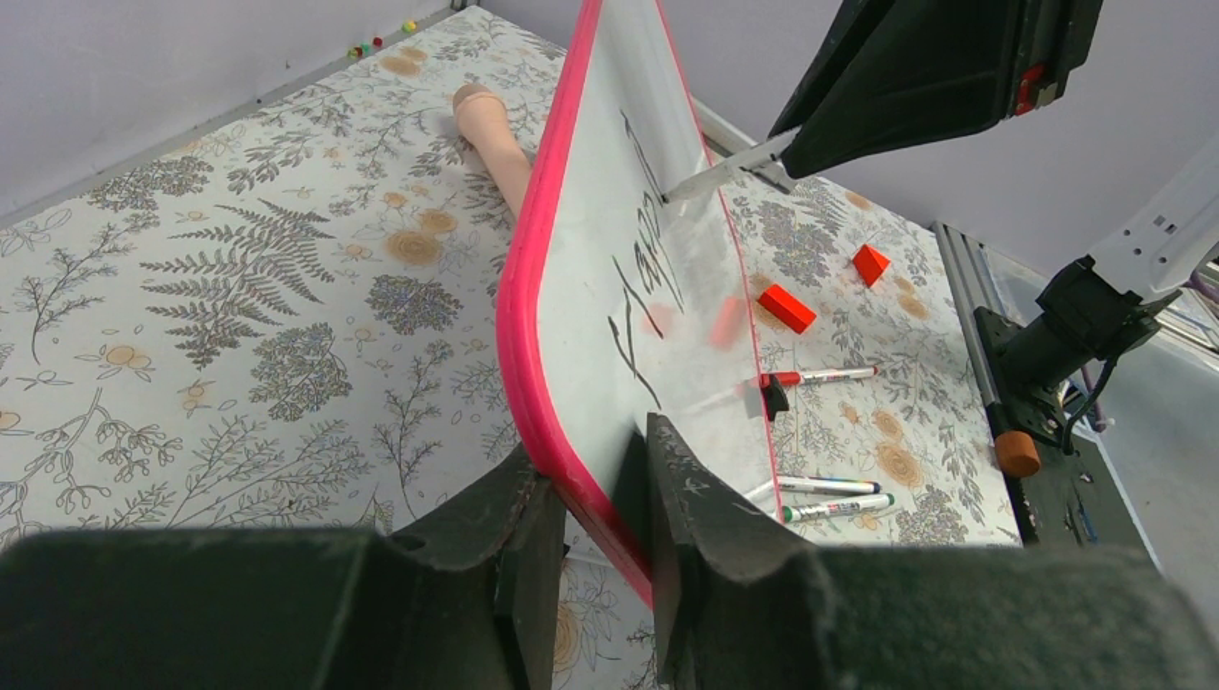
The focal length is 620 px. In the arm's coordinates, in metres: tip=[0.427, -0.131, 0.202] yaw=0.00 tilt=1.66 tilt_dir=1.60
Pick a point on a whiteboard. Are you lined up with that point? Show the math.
Whiteboard: pixel (624, 329)
Where the gripper would land if lowered straight down: (603, 429)
Gap right in the image ≈ 0.001 m
Gap up in the image ≈ 0.022 m
Image right, in the arm's axes = (cos(yaw), sin(yaw)) = (cos(0.00), sin(0.00)) = (1.000, 0.000)
Image up, in the arm's axes = (-sin(yaw), cos(yaw)) = (0.000, 1.000)
Move = gap right * image right + gap up * image up = 0.001 * (1.000, 0.000) + 0.022 * (0.000, 1.000) = (0.001, 0.022) m
Goal = tip + move = (0.427, -0.131) + (0.001, 0.022) = (0.428, -0.109) m
Length of the move = sqrt(0.001^2 + 0.022^2) = 0.022 m
Lined up (within 0.02 m)? 0.022 >= 0.02, so no
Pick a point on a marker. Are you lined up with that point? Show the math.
Marker: pixel (848, 506)
Where the gripper would land if lowered straight down: (603, 429)
Gap right in the image ≈ 0.240 m
Gap up in the image ≈ 0.137 m (as if seen from straight overhead; perspective puts the point's pixel below the landing spot)
Image right, in the arm's axes = (cos(yaw), sin(yaw)) = (cos(0.00), sin(0.00)) = (1.000, 0.000)
Image up, in the arm's axes = (-sin(yaw), cos(yaw)) = (0.000, 1.000)
Move = gap right * image right + gap up * image up = 0.240 * (1.000, 0.000) + 0.137 * (0.000, 1.000) = (0.240, 0.137) m
Goal = tip + move = (0.427, -0.131) + (0.240, 0.137) = (0.667, 0.006) m
Length of the move = sqrt(0.240^2 + 0.137^2) = 0.276 m
Lined up (within 0.02 m)? 0.276 >= 0.02, so no
